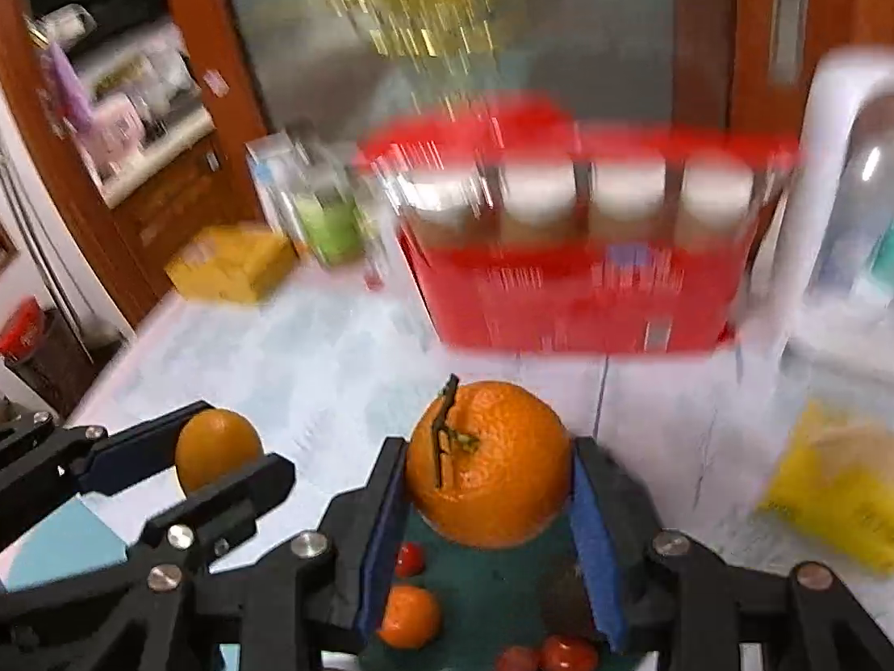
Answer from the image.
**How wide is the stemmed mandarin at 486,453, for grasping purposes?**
approximately 3.8 centimetres

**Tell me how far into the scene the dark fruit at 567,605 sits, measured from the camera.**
approximately 26.3 centimetres

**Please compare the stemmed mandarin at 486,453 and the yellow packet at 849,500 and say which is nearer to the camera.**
the stemmed mandarin

